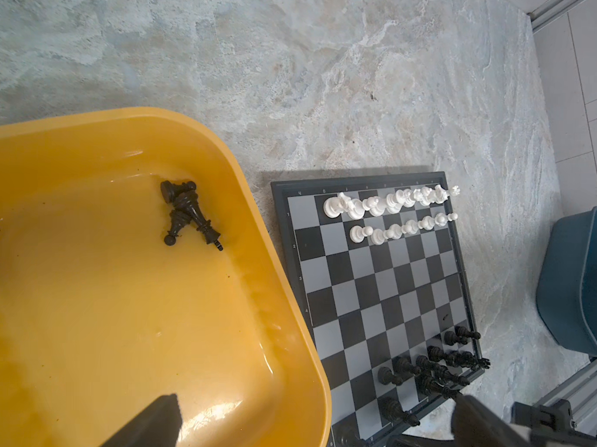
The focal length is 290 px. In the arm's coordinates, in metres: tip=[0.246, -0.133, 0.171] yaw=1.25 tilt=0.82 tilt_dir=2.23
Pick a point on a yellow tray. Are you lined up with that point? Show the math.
Yellow tray: pixel (94, 302)
Where the gripper would land, going straight down: (207, 347)
Offset right in the image ~ -0.075 m
Offset up in the image ~ 0.033 m
Image right, in the arm's axes = (cos(yaw), sin(yaw)) = (cos(1.25), sin(1.25)) = (0.315, 0.949)
Image up, in the arm's axes = (-sin(yaw), cos(yaw)) = (-0.949, 0.315)
Move = offset right * image right + offset up * image up = -0.075 * (0.315, 0.949) + 0.033 * (-0.949, 0.315) = (-0.055, -0.061) m
New position = tip + move = (0.246, -0.133) + (-0.055, -0.061) = (0.191, -0.194) m
Length of the move = sqrt((-0.055)**2 + (-0.061)**2) = 0.082 m
Lined up (within 0.02 m)? 0.082 >= 0.02, so no
